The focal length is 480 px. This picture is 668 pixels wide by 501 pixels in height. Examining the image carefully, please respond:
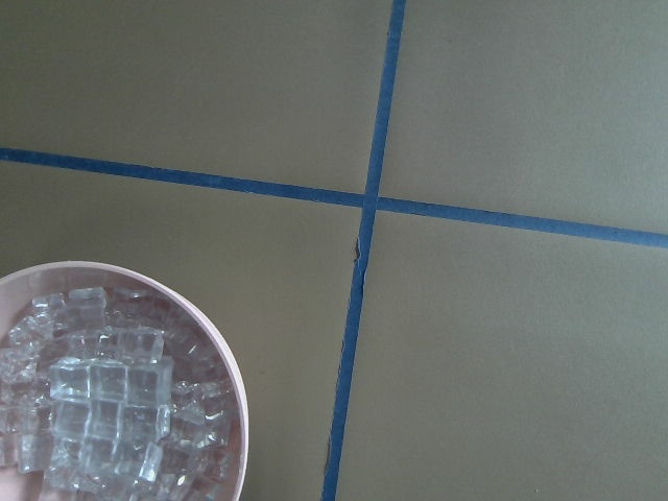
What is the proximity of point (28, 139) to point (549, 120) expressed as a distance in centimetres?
40.8

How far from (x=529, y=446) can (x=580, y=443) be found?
38 mm

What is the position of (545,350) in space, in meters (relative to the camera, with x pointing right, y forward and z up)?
(0.158, 0.363, -0.076)

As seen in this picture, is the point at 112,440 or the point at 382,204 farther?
the point at 382,204

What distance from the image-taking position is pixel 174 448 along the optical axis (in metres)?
0.31

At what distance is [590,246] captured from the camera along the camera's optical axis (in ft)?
1.20

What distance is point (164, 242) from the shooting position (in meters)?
0.38

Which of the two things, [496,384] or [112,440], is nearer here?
[112,440]

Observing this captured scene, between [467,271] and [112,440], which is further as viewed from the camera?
[467,271]

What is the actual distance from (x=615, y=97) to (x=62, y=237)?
1.452ft

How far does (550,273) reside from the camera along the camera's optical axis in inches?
14.38

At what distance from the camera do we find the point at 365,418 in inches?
14.38

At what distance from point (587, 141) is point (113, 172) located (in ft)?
1.21

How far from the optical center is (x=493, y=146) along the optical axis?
0.37 meters

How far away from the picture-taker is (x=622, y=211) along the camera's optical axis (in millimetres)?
365

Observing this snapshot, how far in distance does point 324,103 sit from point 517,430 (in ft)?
0.95

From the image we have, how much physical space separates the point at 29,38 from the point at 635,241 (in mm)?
501

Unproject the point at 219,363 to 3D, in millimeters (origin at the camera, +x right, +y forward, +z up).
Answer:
(-75, 315, -75)

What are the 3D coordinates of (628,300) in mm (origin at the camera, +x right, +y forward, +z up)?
(221, 363, -38)

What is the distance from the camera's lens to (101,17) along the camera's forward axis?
385 mm

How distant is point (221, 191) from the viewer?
1.233 ft
